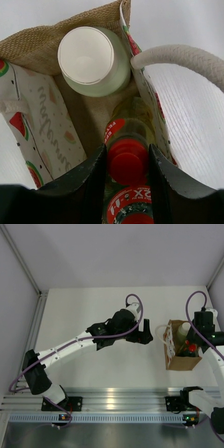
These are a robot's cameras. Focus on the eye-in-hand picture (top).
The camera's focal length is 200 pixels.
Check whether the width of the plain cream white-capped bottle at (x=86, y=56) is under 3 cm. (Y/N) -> N
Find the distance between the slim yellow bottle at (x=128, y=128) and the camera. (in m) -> about 0.158 m
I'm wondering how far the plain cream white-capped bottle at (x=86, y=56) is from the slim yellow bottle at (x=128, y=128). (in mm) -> about 69 mm
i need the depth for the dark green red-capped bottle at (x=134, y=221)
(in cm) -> about 14.3 cm
